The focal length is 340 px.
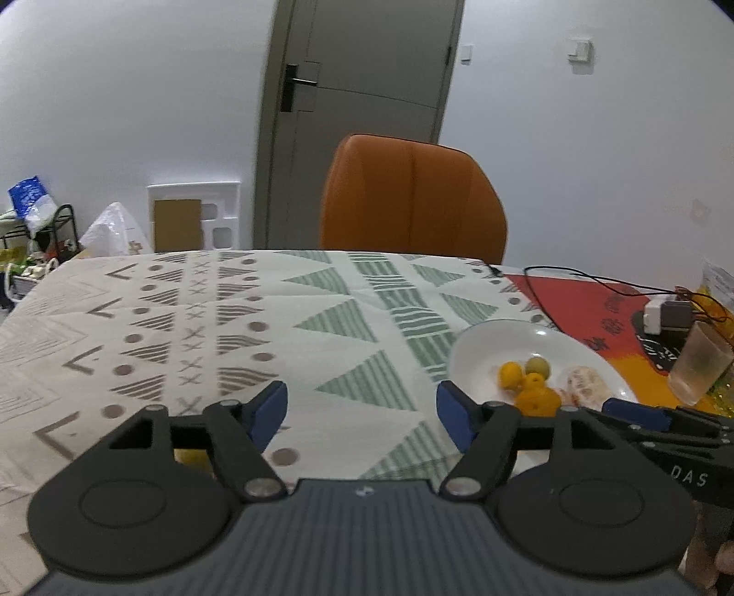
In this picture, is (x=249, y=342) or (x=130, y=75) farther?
(x=130, y=75)

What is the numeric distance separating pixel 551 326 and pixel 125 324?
18.79 inches

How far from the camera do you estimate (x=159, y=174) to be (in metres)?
1.300

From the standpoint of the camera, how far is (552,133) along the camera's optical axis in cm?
89.0

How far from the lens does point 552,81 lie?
0.826 metres

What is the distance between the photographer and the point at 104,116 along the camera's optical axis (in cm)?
104.3

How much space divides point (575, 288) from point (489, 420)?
23.06 inches

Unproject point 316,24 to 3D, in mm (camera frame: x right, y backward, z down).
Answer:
(-207, -1119, -1247)

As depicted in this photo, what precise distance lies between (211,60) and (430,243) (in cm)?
126.9

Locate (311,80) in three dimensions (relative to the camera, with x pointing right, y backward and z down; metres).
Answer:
(-0.231, -1.271, -1.006)

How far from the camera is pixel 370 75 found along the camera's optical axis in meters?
1.320

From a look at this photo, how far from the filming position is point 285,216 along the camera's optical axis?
1.595m

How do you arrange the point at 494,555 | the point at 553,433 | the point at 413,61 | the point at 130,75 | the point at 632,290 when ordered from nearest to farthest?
the point at 494,555 → the point at 553,433 → the point at 632,290 → the point at 130,75 → the point at 413,61

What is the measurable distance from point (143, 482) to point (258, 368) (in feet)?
0.710

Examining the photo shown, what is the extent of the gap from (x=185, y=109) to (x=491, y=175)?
1.353 metres

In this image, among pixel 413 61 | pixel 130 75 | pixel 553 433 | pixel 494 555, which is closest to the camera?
pixel 494 555

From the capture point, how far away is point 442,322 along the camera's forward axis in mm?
365

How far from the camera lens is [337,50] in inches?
47.78

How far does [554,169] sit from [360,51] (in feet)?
3.326

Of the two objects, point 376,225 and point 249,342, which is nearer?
point 249,342

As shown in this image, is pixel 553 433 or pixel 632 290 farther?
pixel 632 290

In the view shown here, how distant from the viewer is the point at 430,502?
0.179 feet

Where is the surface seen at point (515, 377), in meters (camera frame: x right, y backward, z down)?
(0.135, -0.277, 0.063)
